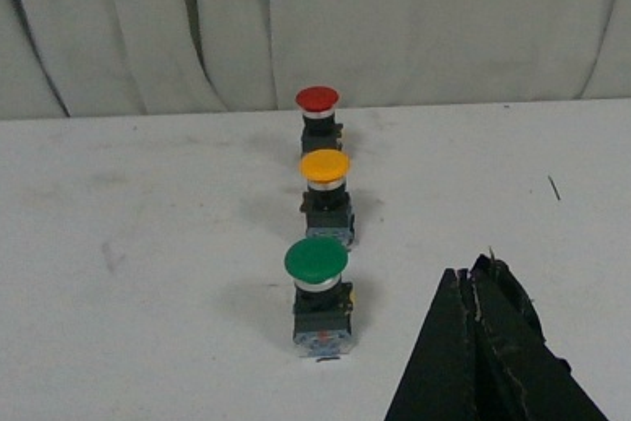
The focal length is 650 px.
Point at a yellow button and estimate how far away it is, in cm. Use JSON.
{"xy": [322, 168], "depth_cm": 47.6}
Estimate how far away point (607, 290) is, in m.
0.469
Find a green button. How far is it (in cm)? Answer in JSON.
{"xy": [314, 259], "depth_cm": 39.1}
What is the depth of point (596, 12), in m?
0.648
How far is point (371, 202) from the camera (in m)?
0.563
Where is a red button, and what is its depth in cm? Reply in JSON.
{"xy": [314, 99], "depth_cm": 57.2}
